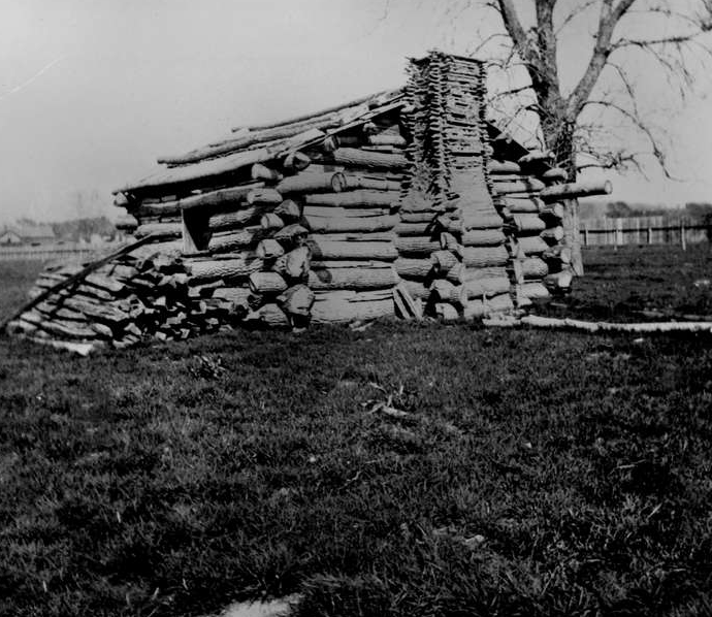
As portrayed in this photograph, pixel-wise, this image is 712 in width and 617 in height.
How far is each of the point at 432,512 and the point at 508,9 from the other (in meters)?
15.2

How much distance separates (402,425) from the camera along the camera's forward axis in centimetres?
619

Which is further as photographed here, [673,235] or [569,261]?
[673,235]

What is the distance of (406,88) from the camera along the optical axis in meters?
13.0

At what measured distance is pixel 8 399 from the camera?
7.31 meters

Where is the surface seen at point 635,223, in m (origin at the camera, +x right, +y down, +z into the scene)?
(16.11, -4.92, 37.13)

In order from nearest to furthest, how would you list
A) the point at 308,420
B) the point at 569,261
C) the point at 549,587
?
the point at 549,587 < the point at 308,420 < the point at 569,261

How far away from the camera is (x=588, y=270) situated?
22.7 meters

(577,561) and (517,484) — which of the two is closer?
(577,561)

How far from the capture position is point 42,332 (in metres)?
12.3

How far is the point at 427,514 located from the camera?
14.6 feet

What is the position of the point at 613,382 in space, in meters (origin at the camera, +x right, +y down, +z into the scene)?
(2.92, 0.83, 7.32)

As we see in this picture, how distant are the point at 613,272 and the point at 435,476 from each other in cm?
1805

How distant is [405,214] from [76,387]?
756 centimetres

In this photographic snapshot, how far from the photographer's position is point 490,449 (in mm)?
5505

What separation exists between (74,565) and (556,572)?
2.92 metres

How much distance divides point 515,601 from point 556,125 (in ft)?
55.7

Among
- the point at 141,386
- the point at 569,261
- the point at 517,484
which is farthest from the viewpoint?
the point at 569,261

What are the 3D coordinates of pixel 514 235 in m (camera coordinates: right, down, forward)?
(3.70, -1.70, 15.04)

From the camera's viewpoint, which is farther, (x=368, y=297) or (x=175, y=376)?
(x=368, y=297)

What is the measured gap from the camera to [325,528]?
426 centimetres

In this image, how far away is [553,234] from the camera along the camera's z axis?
1575cm

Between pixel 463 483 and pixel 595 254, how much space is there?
89.9ft
